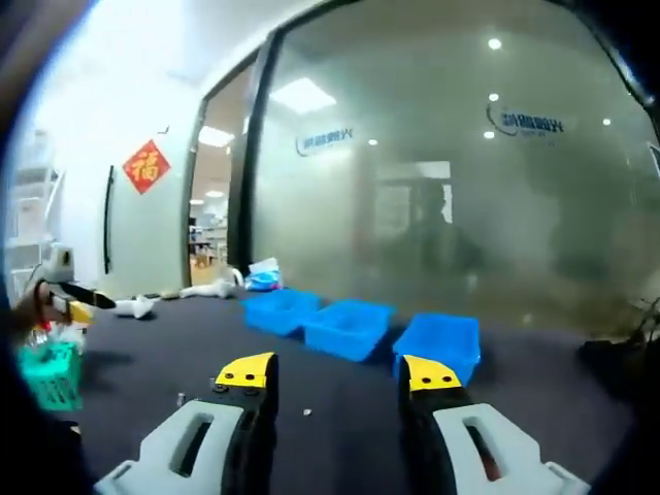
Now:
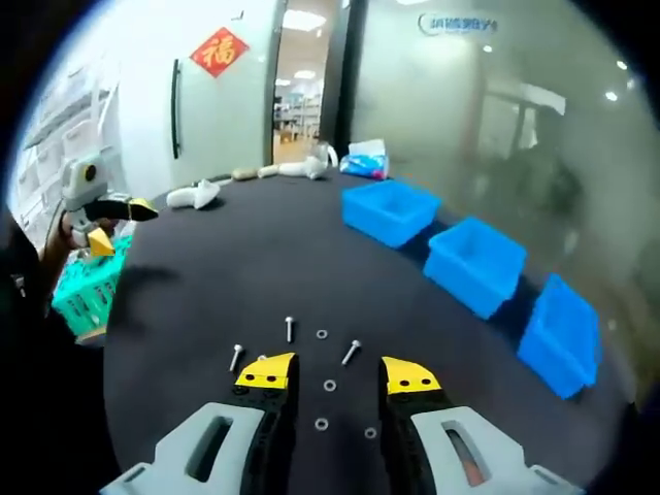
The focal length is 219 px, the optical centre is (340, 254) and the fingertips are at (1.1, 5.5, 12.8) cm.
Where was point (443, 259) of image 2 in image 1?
[320, 331]
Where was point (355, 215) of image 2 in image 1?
[253, 316]
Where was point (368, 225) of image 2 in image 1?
[264, 322]
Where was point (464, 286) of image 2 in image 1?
[336, 344]
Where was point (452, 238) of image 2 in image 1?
[325, 316]
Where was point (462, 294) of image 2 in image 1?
[337, 350]
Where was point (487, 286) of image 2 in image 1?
[357, 338]
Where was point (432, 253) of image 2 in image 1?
[307, 329]
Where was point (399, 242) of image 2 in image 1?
[290, 329]
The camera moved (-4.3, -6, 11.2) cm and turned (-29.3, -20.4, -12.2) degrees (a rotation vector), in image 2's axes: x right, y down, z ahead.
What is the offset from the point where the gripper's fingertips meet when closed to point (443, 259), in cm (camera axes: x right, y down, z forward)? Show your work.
In image 1: (320, 331)
Lens distortion: too large to triangulate
Depth ~ 24.1 cm
Right of the camera ~ 12.3 cm
Down from the camera ~ 0.6 cm
Offset = (right, down, depth) - fingertips = (12.3, 0.6, 24.1) - (1.1, 5.5, 12.8) = (11.2, -4.9, 11.3) cm
Would closing now pinch that exact spot? no
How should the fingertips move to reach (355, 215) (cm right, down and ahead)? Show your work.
In image 1: (253, 316)
Lens distortion: too large to triangulate
Depth ~ 34.1 cm
Right of the camera = (x - centre x) * depth / focal length = (355 - 340) * 34.1 / 219 = 2.3 cm
Down from the camera = (y - centre y) * depth / focal length = (215 - 254) * 34.1 / 219 = -6.1 cm
Offset = (right, down, depth) - fingertips = (2.3, -6.1, 34.1) - (1.1, 5.5, 12.8) = (1.2, -11.6, 21.3) cm
Would closing now pinch that exact spot? no
